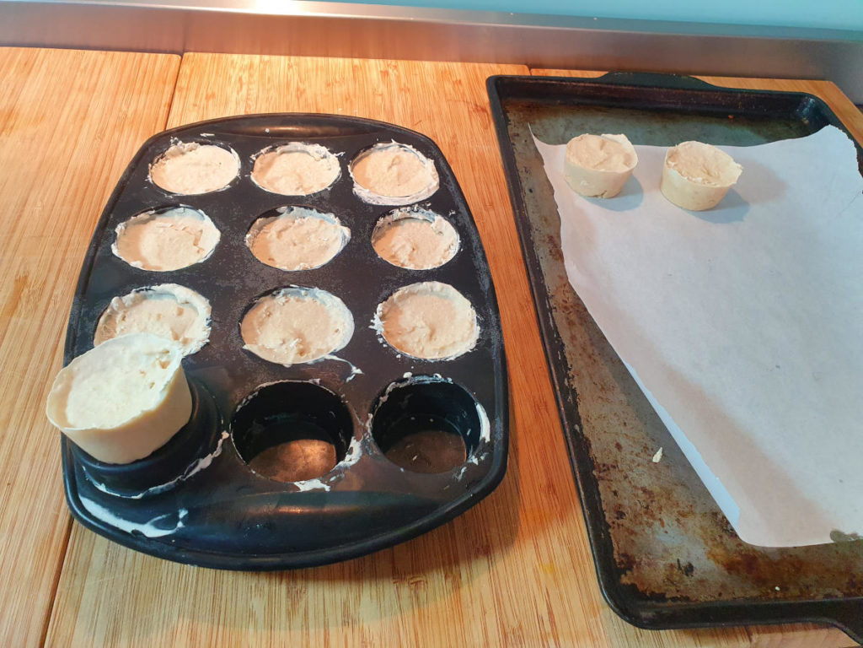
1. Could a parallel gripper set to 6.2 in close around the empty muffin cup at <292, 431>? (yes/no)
yes
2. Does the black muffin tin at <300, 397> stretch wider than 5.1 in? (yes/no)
yes
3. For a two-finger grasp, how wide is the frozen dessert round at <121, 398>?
2.6 in
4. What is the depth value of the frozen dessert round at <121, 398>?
14.5 in
